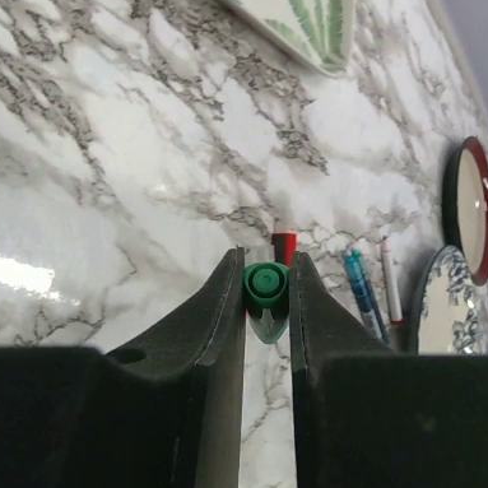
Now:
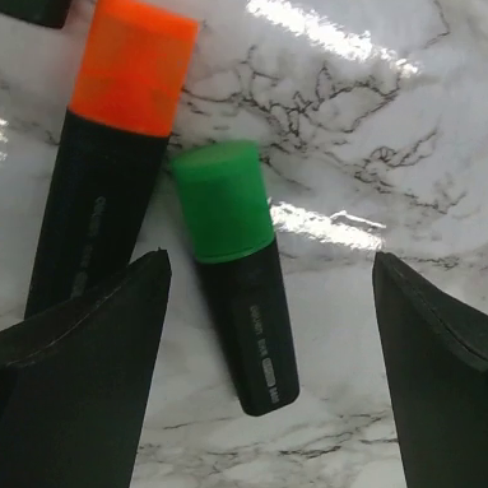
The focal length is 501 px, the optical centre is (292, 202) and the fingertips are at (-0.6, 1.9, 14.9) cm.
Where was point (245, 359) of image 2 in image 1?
out of view
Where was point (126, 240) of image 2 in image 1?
out of view
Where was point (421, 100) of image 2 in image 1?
[123, 322]
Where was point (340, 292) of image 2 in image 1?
out of view
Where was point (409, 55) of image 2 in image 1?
[109, 291]
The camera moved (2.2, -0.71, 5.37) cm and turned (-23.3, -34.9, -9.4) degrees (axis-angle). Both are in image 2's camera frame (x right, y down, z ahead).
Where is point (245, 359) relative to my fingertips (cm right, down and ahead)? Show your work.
Same point in image 1: out of view, so can't triangulate
Depth by eye ~ 17.5 cm
Right of the camera = (x - centre x) * depth / focal length = (245 - 292) * 17.5 / 501 = -1.6 cm
Down from the camera = (y - centre y) * depth / focal length = (359 - 202) * 17.5 / 501 = 5.5 cm
From the fingertips = (right, down, depth) - fingertips = (-1.6, 5.5, 17.5) - (-0.6, 1.9, 14.9) = (-1.0, 3.6, 2.6) cm
Is that point where the fingertips would close? no
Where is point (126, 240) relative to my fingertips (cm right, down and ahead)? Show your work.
Same point in image 1: out of view, so can't triangulate
Depth by eye ~ 14.7 cm
Right of the camera = (x - centre x) * depth / focal length = (126 - 292) * 14.7 / 501 = -4.9 cm
Down from the camera = (y - centre y) * depth / focal length = (240 - 202) * 14.7 / 501 = 1.1 cm
From the fingertips = (right, down, depth) - fingertips = (-4.9, 1.1, 14.7) - (-0.6, 1.9, 14.9) = (-4.3, -0.8, -0.2) cm
Is that point where the fingertips would close? maybe
